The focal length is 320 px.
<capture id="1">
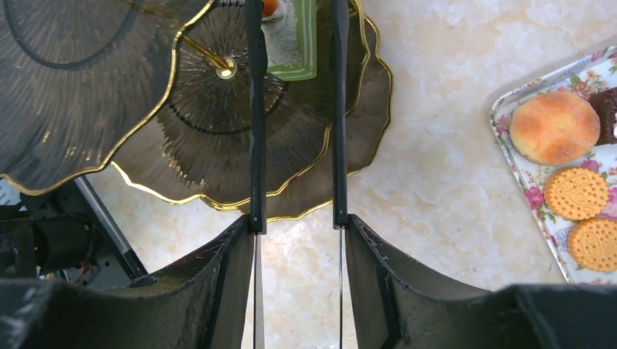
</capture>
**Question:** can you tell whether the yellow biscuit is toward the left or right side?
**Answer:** right

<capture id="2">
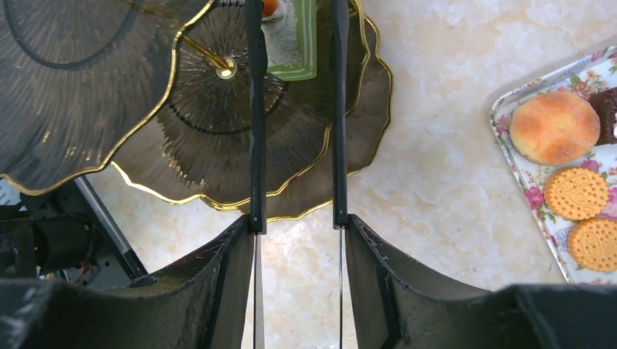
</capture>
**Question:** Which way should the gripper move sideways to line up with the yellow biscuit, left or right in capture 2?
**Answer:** right

